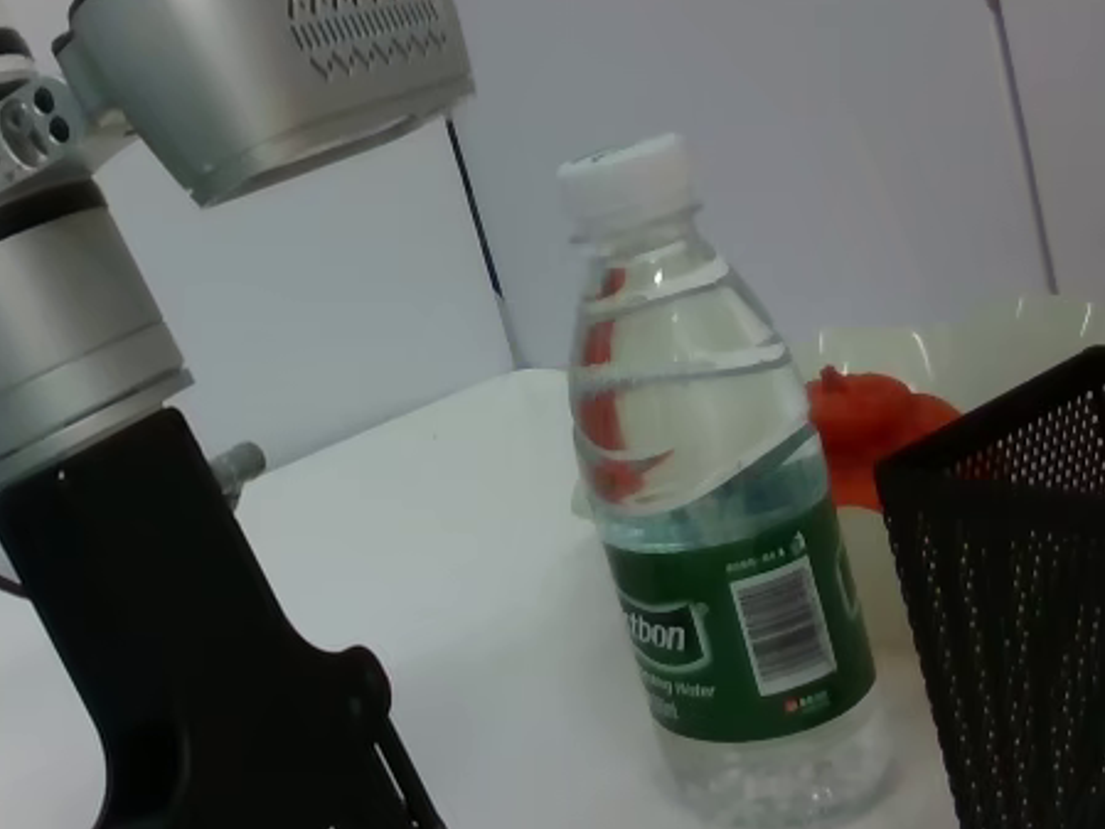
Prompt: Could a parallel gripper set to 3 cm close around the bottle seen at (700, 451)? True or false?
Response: False

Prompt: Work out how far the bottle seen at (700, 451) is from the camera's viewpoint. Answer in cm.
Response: 36.2 cm

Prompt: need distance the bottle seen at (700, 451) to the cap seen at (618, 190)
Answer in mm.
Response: 66 mm

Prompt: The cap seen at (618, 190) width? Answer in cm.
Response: 1.9 cm

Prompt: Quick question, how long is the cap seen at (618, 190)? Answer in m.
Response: 0.030 m

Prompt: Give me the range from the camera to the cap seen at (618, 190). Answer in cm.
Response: 35.9 cm

